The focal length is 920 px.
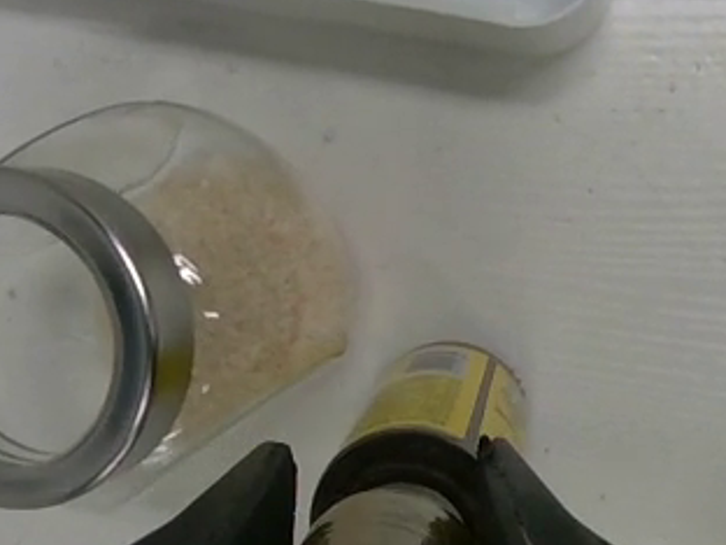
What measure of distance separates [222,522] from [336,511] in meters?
0.024

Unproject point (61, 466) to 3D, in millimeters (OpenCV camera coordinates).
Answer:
(-59, 38, 181)

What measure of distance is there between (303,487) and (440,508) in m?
0.152

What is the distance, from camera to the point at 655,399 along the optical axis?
24.9 cm

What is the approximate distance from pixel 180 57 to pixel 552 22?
0.388ft

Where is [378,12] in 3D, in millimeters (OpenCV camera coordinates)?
(4, -66, 239)

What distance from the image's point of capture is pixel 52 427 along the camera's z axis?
0.975 feet

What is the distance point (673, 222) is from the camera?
0.805 ft

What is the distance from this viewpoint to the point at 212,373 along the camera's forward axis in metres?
0.192

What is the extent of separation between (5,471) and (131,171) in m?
0.122

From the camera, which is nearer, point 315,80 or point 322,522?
point 322,522

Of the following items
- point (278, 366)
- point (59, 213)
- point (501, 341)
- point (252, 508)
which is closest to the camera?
point (252, 508)

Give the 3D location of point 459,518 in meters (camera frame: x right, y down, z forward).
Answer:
(0.014, 0.036, 0.133)

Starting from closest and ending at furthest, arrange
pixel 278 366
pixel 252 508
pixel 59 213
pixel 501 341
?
pixel 252 508 < pixel 59 213 < pixel 278 366 < pixel 501 341

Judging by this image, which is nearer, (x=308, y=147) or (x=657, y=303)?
(x=657, y=303)

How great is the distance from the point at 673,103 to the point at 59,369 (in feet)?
0.659

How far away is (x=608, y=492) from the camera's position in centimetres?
25.3

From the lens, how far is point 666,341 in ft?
0.811

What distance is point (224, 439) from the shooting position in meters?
0.281

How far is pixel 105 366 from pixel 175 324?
122 millimetres

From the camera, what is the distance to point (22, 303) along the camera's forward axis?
0.297 m

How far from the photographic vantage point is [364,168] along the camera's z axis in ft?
0.875
